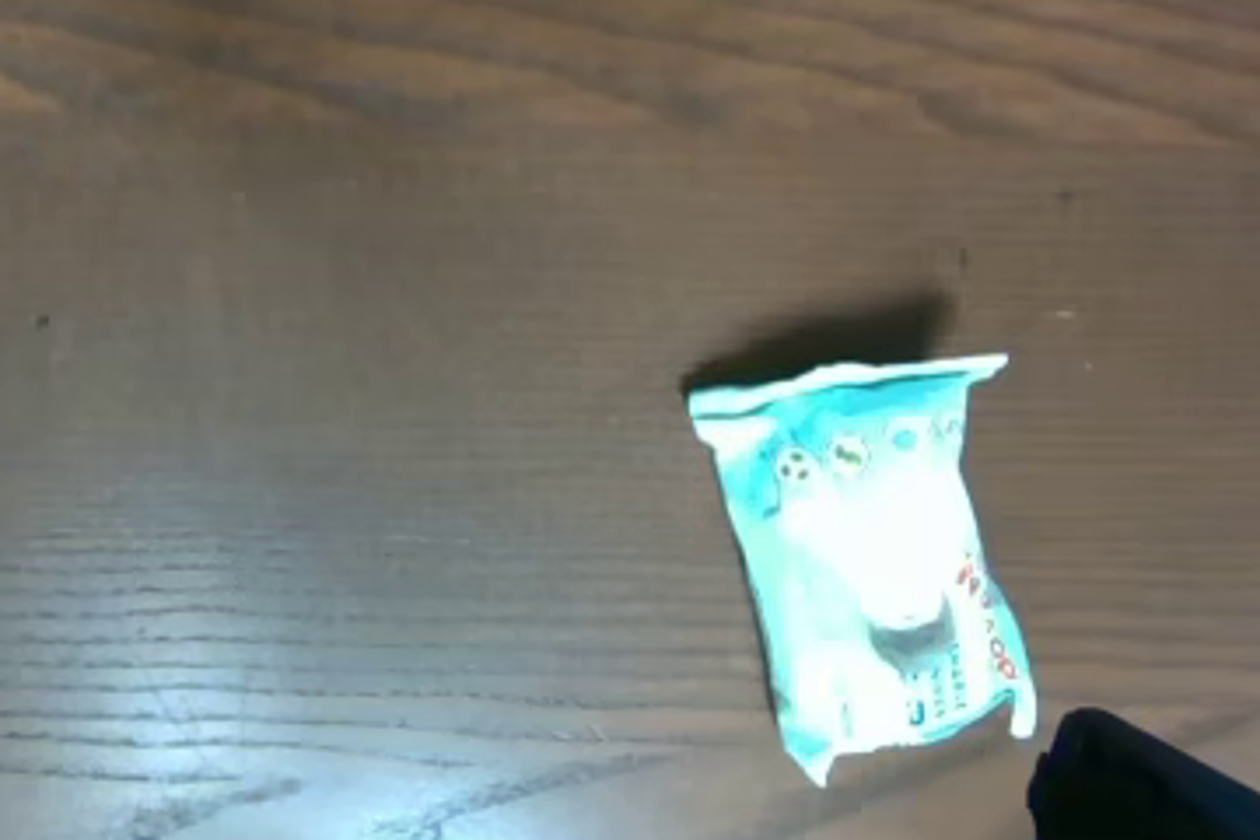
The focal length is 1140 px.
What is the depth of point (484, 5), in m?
0.31
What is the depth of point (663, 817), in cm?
33.4
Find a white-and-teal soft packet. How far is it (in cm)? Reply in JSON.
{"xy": [894, 635], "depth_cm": 31.8}
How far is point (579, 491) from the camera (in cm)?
32.4
